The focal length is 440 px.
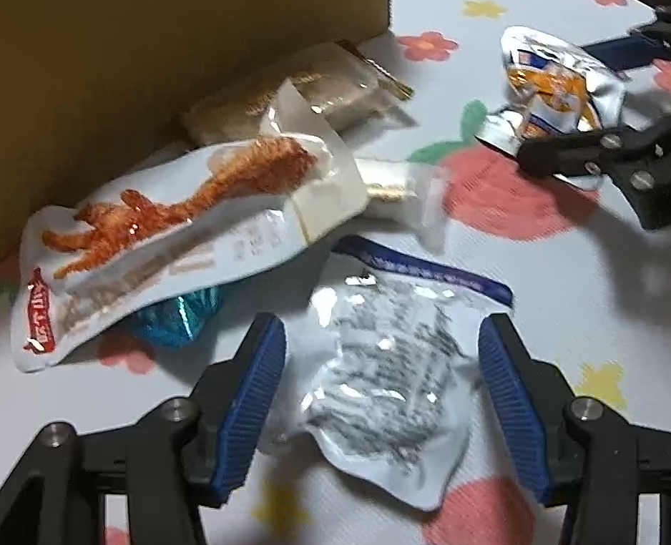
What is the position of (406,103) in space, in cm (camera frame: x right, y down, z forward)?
(3.4, -8.3, 20.3)

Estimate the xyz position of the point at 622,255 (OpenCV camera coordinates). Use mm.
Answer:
(113, -3, 147)

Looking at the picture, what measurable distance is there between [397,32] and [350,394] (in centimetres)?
21.4

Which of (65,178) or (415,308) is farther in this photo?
(65,178)

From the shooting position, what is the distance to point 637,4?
23.0cm

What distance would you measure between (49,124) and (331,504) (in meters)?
0.186

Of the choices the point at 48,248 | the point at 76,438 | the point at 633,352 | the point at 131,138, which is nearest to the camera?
the point at 76,438

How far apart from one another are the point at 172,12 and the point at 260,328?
13.9 cm

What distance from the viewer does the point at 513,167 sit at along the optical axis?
0.175 metres

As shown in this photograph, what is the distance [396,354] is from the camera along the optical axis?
0.128 m

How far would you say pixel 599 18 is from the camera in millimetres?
228

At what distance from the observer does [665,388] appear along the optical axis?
12.0 centimetres

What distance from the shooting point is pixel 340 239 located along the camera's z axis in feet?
0.549

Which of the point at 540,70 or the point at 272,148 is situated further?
the point at 540,70

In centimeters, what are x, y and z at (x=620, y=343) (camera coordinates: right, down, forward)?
(10.0, 2.9, 13.2)

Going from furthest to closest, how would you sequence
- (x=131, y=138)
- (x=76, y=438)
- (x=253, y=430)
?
(x=131, y=138), (x=253, y=430), (x=76, y=438)

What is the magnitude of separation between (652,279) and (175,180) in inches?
7.67

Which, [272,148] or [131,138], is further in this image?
[131,138]

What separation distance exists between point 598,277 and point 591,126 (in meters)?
0.073

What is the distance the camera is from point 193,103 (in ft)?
0.653

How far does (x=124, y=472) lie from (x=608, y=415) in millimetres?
92

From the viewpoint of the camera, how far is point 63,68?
0.143 metres

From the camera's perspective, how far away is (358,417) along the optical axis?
0.395ft
